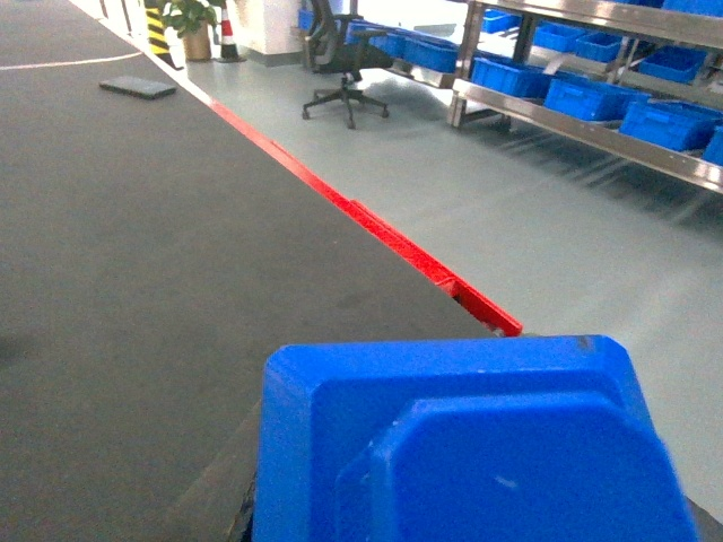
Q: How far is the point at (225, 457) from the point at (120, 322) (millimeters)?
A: Approximately 441 millimetres.
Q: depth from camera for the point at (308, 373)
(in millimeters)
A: Approximately 69 millimetres.
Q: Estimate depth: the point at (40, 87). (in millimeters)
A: Approximately 1010 millimetres.
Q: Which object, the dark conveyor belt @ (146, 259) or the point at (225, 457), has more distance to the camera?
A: The dark conveyor belt @ (146, 259).
